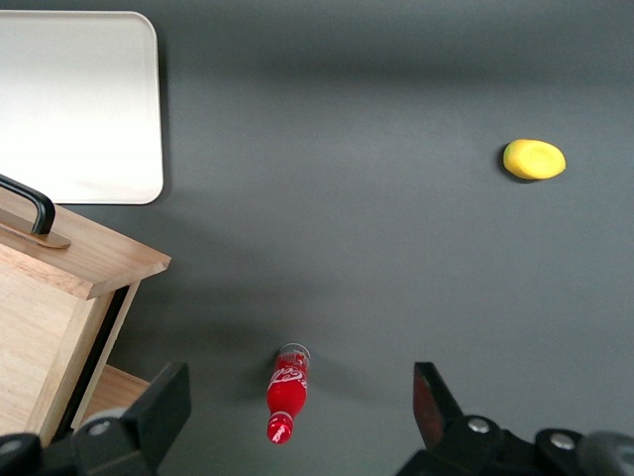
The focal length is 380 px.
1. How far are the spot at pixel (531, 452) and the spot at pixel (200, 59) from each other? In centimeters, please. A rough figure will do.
Best guess: 60 centimeters.
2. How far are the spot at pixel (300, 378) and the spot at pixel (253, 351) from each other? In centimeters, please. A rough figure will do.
Best guess: 13 centimeters.
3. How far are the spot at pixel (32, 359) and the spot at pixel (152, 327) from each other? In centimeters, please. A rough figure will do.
Best guess: 22 centimeters.
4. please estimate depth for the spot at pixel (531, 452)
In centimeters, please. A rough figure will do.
9 centimeters.
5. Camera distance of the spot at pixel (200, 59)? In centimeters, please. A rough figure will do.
Roughly 55 centimeters from the viewpoint.
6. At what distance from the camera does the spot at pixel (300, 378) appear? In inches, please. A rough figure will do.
Looks like 20 inches.
